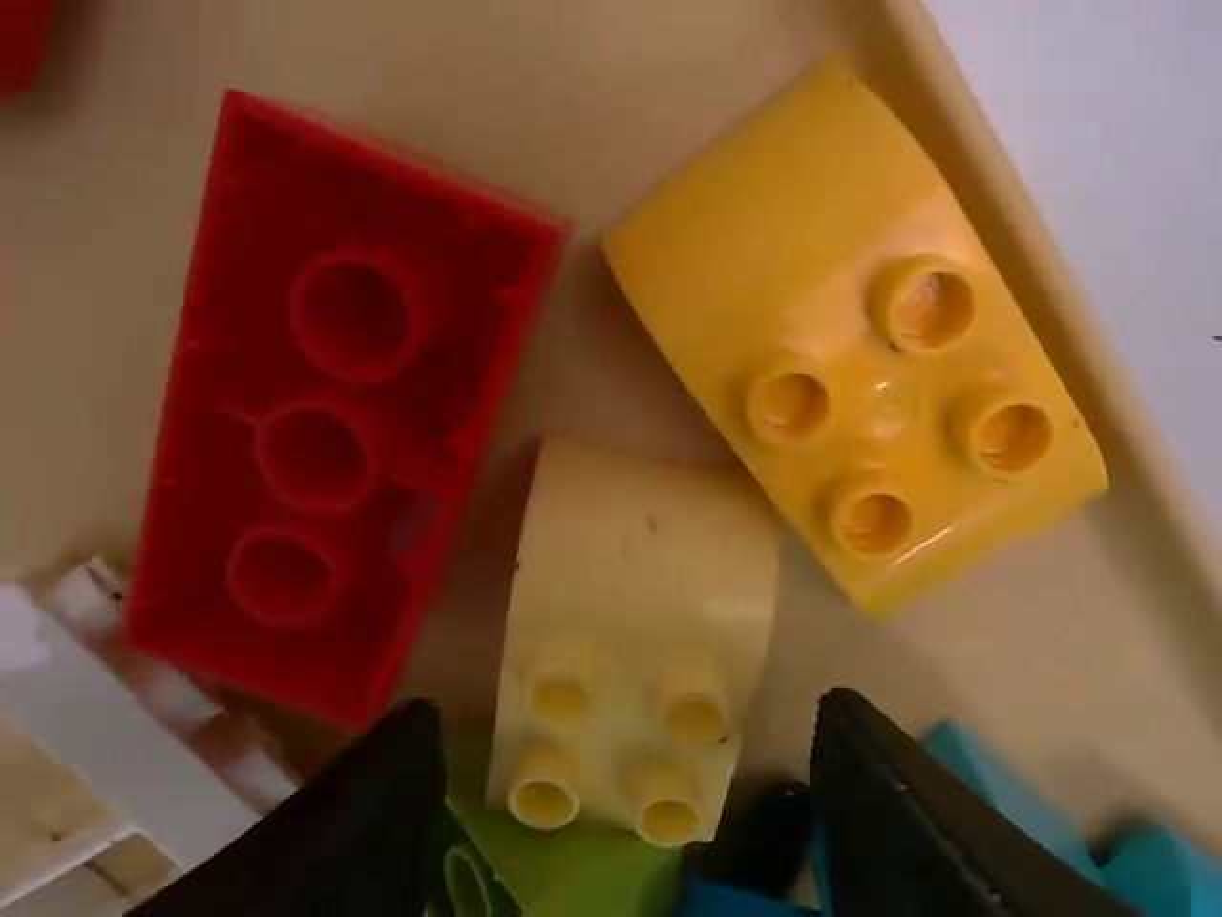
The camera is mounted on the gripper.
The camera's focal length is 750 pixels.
what depth is the green block at pixel (575, 870) at
Answer: about 10.0 cm
Work out how far the pale yellow block at pixel (640, 545) is from the camera's viewpoint.
Answer: about 9.1 cm
How wide is the pale yellow block at pixel (640, 545) from the gripper's point of view?
Answer: about 3.2 cm
What's the span of the pale yellow block at pixel (640, 545) along its longest direction?
Answer: about 5.0 cm
